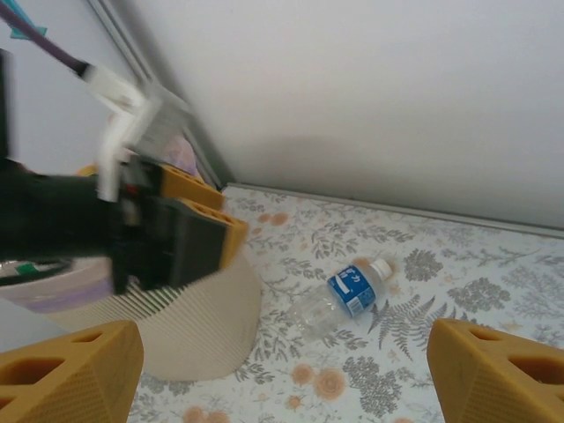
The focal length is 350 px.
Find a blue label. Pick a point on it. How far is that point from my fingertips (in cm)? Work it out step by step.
Where the fingertips would meet: at (285, 337), depth ≈ 9.4 cm
Blue label: at (349, 284), depth ≈ 49.3 cm
Forward = object depth - fingertip depth = 49.3 - 9.4 = 39.9 cm
Right of the fingertips ≈ 9.4 cm
Down from the fingertips ≈ 7.0 cm
Straight-line distance = √(forward² + right² + down²) = √(39.9² + 9.4² + 7.0²) = 41.6 cm
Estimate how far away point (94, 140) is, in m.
0.719
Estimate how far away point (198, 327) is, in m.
0.445
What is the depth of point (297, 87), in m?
0.635
